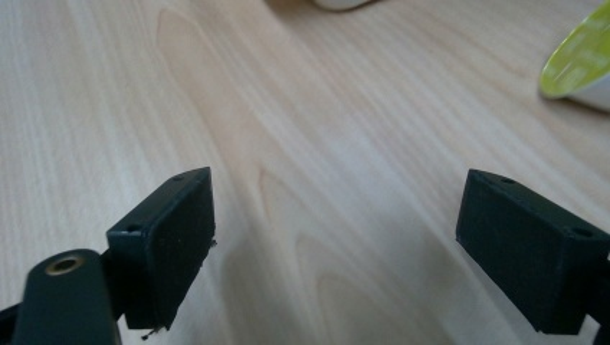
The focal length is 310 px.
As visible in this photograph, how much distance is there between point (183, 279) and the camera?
0.246 feet

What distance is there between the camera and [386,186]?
121 mm

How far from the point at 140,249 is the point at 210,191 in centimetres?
3.3

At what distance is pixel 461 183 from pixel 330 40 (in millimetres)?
98

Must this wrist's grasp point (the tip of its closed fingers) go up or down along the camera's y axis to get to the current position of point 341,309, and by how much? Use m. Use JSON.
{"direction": "down", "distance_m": 0.037}

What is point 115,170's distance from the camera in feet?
0.420

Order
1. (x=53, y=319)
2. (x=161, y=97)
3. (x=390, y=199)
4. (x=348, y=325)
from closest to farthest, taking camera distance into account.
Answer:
(x=53, y=319), (x=348, y=325), (x=390, y=199), (x=161, y=97)

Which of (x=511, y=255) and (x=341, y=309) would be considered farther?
(x=341, y=309)

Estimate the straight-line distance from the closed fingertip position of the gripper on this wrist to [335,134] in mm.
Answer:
32

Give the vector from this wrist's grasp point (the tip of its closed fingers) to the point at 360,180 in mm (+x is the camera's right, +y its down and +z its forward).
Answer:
(13, -3, 10)

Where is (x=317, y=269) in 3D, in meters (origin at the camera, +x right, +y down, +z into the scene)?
(0.004, 0.033, 0.106)

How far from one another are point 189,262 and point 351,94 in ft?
0.337

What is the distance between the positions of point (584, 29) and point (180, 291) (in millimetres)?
197

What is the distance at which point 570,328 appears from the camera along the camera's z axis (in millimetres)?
65

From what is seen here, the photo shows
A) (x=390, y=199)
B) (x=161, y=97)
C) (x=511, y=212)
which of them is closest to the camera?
(x=511, y=212)

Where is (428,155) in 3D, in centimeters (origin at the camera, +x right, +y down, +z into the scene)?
(5.0, -0.7, 12.7)

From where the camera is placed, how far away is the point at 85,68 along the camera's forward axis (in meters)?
0.159

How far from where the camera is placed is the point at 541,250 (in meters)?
0.066

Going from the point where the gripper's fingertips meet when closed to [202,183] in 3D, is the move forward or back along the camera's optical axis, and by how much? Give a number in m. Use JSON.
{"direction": "back", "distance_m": 0.026}

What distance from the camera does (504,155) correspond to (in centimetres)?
12.6

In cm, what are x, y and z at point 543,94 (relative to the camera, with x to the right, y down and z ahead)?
(10.9, -3.6, 14.2)

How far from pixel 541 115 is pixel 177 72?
17.0 centimetres

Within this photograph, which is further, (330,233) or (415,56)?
(415,56)

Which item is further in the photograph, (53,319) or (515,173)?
(515,173)

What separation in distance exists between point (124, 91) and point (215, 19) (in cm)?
6.5

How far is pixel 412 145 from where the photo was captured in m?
0.130

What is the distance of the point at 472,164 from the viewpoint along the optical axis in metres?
0.125
